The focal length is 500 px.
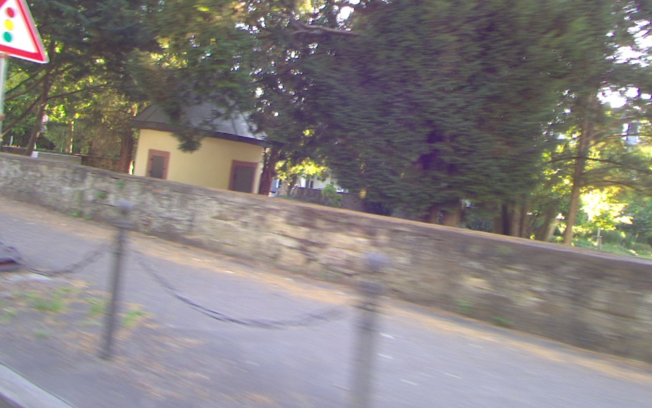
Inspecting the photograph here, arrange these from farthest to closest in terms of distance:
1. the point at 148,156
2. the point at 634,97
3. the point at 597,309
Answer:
the point at 148,156, the point at 634,97, the point at 597,309

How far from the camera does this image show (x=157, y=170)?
1471 centimetres

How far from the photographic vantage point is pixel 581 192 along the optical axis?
50.4 feet

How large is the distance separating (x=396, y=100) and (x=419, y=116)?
46 centimetres

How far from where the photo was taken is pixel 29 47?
5451 mm

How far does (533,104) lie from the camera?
8310 millimetres

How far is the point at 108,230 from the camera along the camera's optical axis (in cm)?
837

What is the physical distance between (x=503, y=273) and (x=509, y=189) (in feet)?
12.5

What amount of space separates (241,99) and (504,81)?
15.0ft

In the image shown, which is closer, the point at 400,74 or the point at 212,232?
the point at 212,232

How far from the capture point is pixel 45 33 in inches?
525

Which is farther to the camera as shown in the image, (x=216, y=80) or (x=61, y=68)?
(x=61, y=68)

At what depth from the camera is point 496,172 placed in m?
8.32

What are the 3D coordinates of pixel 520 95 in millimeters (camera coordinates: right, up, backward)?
(3329, 1786, -8457)

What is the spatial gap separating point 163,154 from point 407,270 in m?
10.7

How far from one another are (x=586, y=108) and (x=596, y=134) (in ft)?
10.0

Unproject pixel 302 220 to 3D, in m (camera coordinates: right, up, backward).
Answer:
(-0.30, -0.20, -6.55)

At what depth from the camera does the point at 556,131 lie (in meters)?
8.62

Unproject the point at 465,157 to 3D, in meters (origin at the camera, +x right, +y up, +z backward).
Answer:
(2.41, 0.78, -8.63)

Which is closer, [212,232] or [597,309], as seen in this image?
[597,309]

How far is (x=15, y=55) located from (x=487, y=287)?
5543mm

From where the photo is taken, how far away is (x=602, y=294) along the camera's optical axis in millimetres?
4691

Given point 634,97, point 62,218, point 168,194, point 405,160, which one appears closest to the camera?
point 168,194
